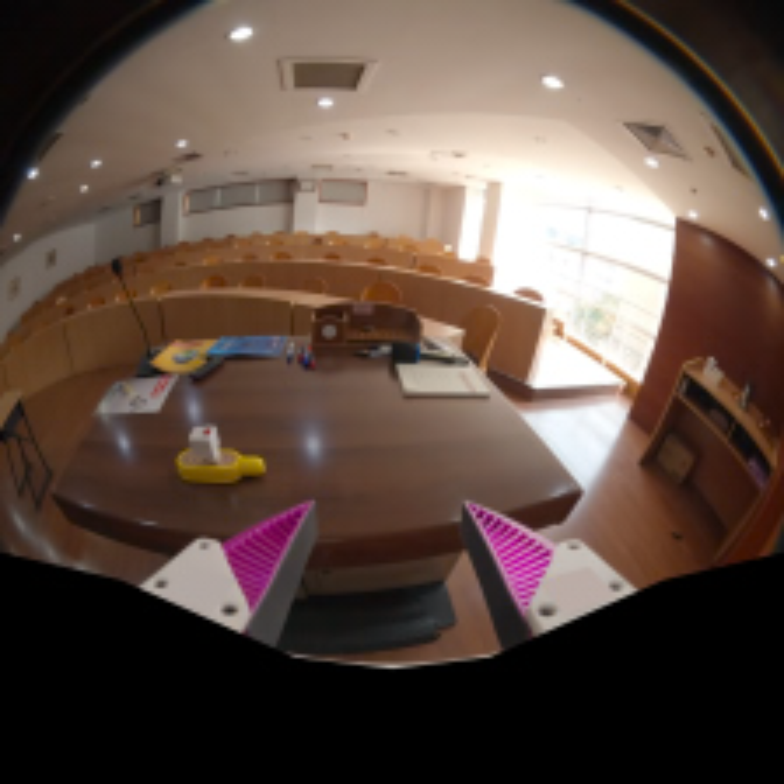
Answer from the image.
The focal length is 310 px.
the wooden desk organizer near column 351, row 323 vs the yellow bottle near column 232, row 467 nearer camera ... the yellow bottle
